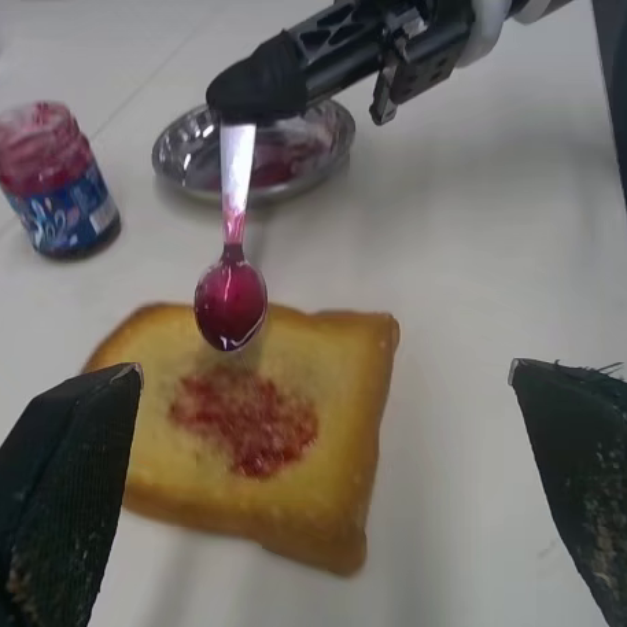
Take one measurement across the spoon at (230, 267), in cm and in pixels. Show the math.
Actual size ≈ 9.9 cm
Opposite edges: (230, 125), (230, 350)
Size in pixels = 350 - 125 = 225 px
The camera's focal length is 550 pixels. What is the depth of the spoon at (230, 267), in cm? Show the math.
Depth = focal length * actual size / size in pixels = 550 * 9.9 / 225 = 24.2 cm
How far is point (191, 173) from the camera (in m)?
0.383
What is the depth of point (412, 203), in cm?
33.5
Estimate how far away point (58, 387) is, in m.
0.081
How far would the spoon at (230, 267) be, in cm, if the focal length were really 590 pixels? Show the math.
Depth = focal length * actual size / size in pixels = 590 * 9.9 / 225 = 26.0 cm
